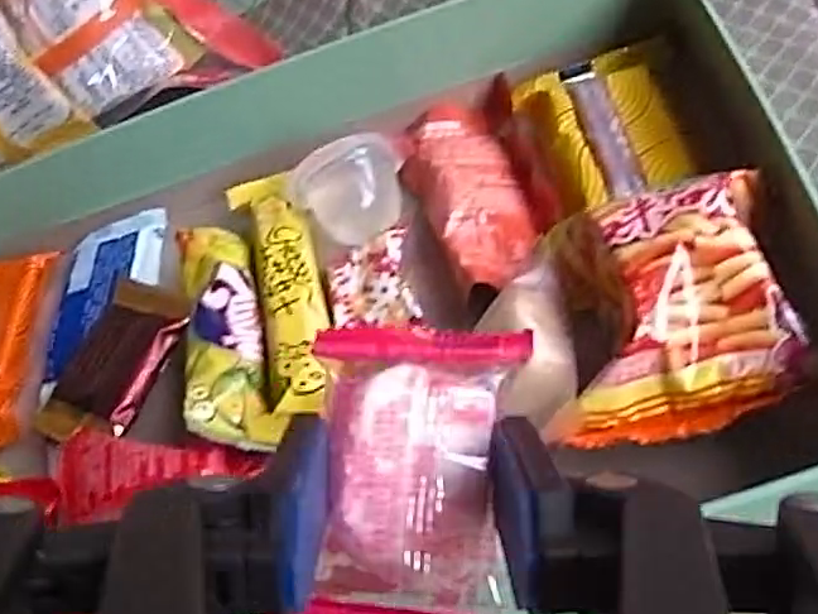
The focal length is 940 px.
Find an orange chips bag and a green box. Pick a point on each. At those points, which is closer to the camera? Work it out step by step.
Orange chips bag: pixel (715, 345), depth ≈ 23.4 cm
Green box: pixel (427, 60), depth ≈ 38.1 cm
Comparison: 23.4 < 38.1
Closer: orange chips bag
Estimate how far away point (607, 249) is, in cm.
25.6
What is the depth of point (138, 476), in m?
0.278
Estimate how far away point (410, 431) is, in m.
0.139
